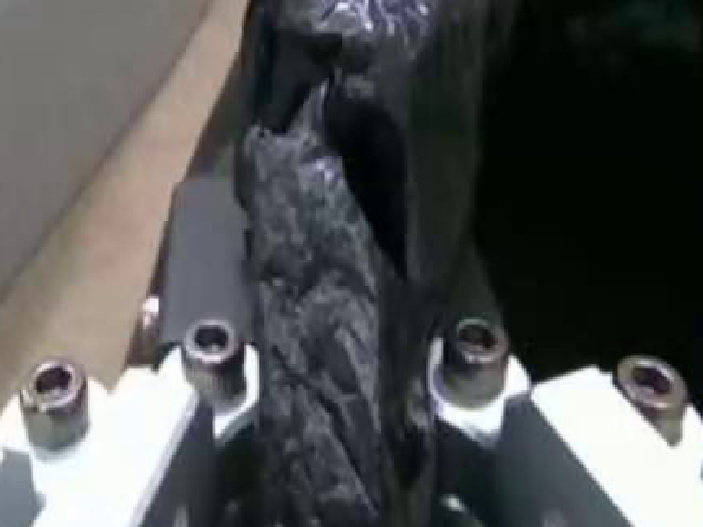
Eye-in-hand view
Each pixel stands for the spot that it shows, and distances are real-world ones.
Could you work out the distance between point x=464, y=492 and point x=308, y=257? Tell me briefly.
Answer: Straight-line distance, point x=464, y=492 to point x=308, y=257: 2.9 centimetres.
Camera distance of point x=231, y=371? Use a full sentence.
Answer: Along the camera's viewing axis, point x=231, y=371 is 9.8 centimetres out.
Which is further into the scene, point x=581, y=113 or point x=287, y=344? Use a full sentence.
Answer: When point x=581, y=113 and point x=287, y=344 are compared by camera distance, the farther is point x=581, y=113.
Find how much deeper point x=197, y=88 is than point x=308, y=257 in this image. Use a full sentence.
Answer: Relative to point x=308, y=257, point x=197, y=88 is further back by 74.5 centimetres.
